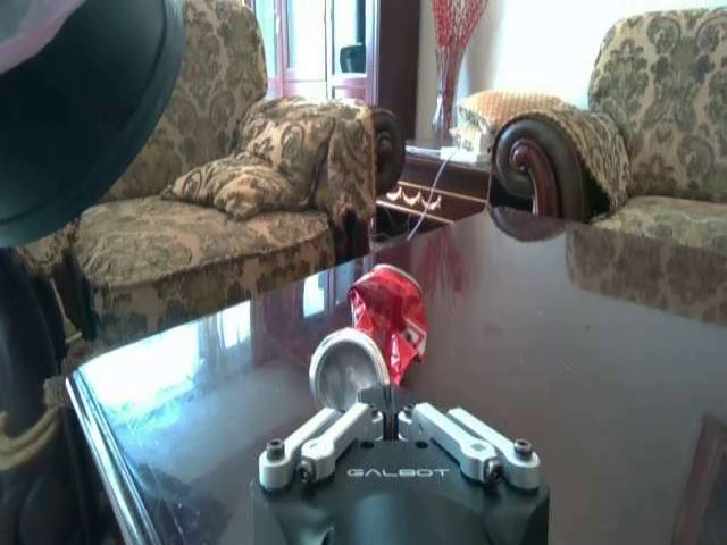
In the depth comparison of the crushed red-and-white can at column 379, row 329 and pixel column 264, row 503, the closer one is pixel column 264, row 503.
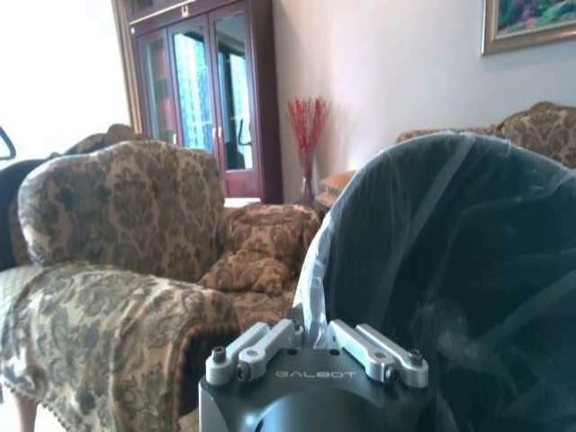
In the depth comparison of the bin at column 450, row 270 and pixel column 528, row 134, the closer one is the bin at column 450, row 270.
